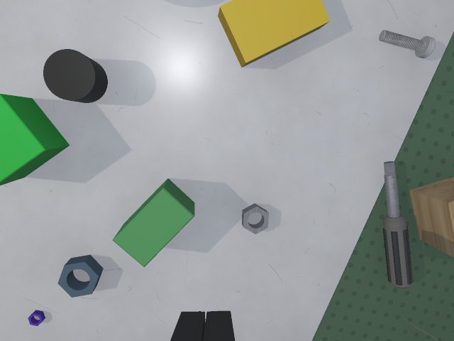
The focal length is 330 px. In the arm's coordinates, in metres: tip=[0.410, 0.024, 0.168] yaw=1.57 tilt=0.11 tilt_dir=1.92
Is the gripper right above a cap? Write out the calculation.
Cap: at (74, 77)
Where the gripper would land: (200, 217)
Gap right in the image ≈ -0.075 m
Gap up in the image ≈ 0.104 m
Image right, in the arm's axes = (cos(yaw), sin(yaw)) = (cos(1.57), sin(1.57)) = (0.001, 1.000)
Image up, in the arm's axes = (-sin(yaw), cos(yaw)) = (-1.000, 0.001)
Move = gap right × image right + gap up × image up = -0.075 × (0.001, 1.000) + 0.104 × (-1.000, 0.001) = (-0.104, -0.075) m
New position = tip + move = (0.410, 0.024) + (-0.104, -0.075) = (0.306, -0.051) m
Length of the move = √((-0.104)² + (-0.075)²) = 0.128 m
Lined up (within 0.02 m)? 0.128 ≥ 0.02, so no
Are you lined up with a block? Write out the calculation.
Block: at (155, 223)
Where the gripper would land: (200, 217)
Gap right in the image ≈ -0.029 m
Gap up in the image ≈ 0.009 m
Image right, in the arm's axes = (cos(yaw), sin(yaw)) = (cos(1.57), sin(1.57)) = (0.001, 1.000)
Image up, in the arm's axes = (-sin(yaw), cos(yaw)) = (-1.000, 0.001)
Move = gap right × image right + gap up × image up = -0.029 × (0.001, 1.000) + 0.009 × (-1.000, 0.001) = (-0.009, -0.029) m
New position = tip + move = (0.410, 0.024) + (-0.009, -0.029) = (0.401, -0.005) m
Length of the move = √((-0.009)² + (-0.029)²) = 0.030 m
Lined up (within 0.02 m)? 0.030 ≥ 0.02, so no
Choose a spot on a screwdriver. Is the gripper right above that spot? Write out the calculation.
Screwdriver: at (396, 234)
Where the gripper would land: (200, 217)
Gap right in the image ≈ 0.152 m
Gap up in the image ≈ -0.017 m
Image right, in the arm's axes = (cos(yaw), sin(yaw)) = (cos(1.57), sin(1.57)) = (0.001, 1.000)
Image up, in the arm's axes = (-sin(yaw), cos(yaw)) = (-1.000, 0.001)
Move = gap right × image right + gap up × image up = 0.152 × (0.001, 1.000) + (-0.017) × (-1.000, 0.001) = (0.017, 0.152) m
New position = tip + move = (0.410, 0.024) + (0.017, 0.152) = (0.427, 0.176) m
Length of the move = √(0.017² + 0.152²) = 0.153 m
Lined up (within 0.02 m)? 0.153 ≥ 0.02, so no
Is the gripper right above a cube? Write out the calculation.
Cube: at (25, 138)
Where the gripper would land: (200, 217)
Gap right in the image ≈ -0.104 m
Gap up in the image ≈ 0.068 m
Image right, in the arm's axes = (cos(yaw), sin(yaw)) = (cos(1.57), sin(1.57)) = (0.001, 1.000)
Image up, in the arm's axes = (-sin(yaw), cos(yaw)) = (-1.000, 0.001)
Move = gap right × image right + gap up × image up = -0.104 × (0.001, 1.000) + 0.068 × (-1.000, 0.001) = (-0.068, -0.104) m
New position = tip + move = (0.410, 0.024) + (-0.068, -0.104) = (0.342, -0.080) m
Length of the move = √((-0.068)² + (-0.104)²) = 0.124 m
Lined up (within 0.02 m)? 0.124 ≥ 0.02, so no
